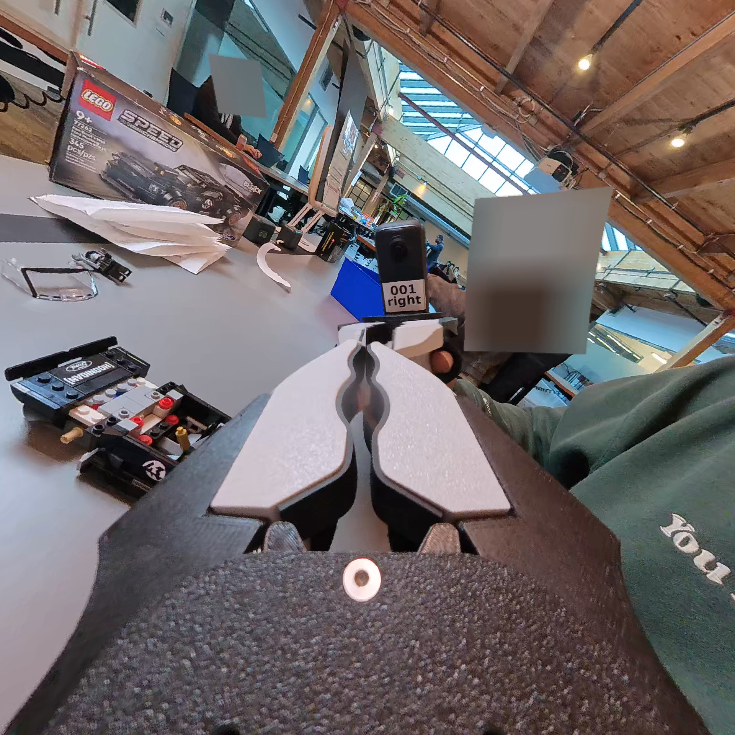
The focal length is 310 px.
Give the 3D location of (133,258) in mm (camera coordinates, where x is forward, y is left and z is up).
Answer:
(371, 281, 131)

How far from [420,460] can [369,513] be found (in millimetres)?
211

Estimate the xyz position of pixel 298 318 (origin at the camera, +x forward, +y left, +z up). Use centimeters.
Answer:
(52.1, 11.6, 8.3)

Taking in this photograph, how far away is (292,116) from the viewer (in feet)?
15.43

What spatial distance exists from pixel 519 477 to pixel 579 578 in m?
0.02

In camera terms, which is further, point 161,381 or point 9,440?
point 161,381

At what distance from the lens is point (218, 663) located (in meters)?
0.04

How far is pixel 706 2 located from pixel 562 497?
4284 mm

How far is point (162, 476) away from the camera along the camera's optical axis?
167mm

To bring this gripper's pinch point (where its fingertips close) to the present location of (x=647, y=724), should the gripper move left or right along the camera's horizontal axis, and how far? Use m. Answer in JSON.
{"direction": "right", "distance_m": 0.035}

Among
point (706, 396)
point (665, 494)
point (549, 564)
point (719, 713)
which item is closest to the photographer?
point (549, 564)

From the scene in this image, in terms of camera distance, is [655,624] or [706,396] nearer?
[655,624]

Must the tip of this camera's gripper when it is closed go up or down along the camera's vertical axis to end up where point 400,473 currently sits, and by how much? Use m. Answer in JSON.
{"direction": "down", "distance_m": 0.034}

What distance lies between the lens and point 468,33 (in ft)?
12.93

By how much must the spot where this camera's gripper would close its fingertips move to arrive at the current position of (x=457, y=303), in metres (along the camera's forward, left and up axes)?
(0.656, -0.234, 0.157)

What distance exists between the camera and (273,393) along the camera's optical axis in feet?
0.31

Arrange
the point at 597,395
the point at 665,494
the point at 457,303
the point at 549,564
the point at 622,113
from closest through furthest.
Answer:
the point at 549,564
the point at 665,494
the point at 597,395
the point at 457,303
the point at 622,113

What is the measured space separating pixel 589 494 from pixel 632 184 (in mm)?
5760

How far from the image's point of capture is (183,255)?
0.43m

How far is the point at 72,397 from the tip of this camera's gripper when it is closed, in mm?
161

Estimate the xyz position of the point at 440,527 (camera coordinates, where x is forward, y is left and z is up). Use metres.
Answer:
(0.060, -0.014, -0.031)

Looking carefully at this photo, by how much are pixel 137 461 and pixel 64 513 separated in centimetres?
3.4

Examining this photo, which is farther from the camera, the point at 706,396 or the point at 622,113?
the point at 622,113

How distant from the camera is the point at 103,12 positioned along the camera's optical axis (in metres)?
3.68

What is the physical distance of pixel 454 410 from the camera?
0.09m

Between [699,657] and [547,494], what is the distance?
229mm

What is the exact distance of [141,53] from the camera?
4.27m
